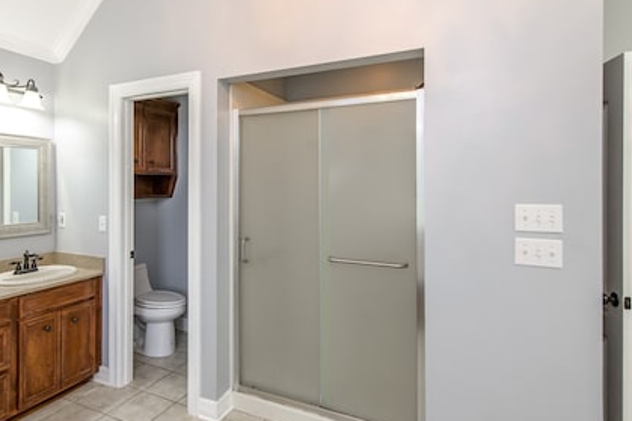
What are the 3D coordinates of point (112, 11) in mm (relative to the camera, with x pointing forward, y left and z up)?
(2556, 1506, 1471)

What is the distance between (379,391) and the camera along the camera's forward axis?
7.55ft

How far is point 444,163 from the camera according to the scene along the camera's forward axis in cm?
190

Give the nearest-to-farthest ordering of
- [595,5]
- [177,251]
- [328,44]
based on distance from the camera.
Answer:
[595,5] < [328,44] < [177,251]

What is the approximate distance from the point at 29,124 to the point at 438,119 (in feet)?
9.50

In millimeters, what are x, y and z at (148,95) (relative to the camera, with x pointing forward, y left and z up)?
(2485, 1171, 800)

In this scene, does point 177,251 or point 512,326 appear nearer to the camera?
point 512,326

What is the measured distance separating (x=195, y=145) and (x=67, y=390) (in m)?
1.98

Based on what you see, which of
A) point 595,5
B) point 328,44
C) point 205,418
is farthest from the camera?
point 205,418

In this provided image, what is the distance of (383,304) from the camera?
2.26 metres

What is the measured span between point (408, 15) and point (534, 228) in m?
1.14

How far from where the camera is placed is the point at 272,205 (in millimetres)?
2489

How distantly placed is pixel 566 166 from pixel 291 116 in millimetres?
1424

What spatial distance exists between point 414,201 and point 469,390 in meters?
0.91

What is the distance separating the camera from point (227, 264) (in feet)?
8.21

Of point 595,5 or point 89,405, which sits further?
point 89,405

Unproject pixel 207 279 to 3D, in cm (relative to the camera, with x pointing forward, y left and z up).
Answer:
(240, 70, -43)

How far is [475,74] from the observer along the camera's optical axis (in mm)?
1816

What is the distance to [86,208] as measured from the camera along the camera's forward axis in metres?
2.78

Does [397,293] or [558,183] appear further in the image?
[397,293]

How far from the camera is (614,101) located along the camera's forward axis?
1819mm

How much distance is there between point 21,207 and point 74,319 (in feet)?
3.13

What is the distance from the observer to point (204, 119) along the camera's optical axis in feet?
7.66
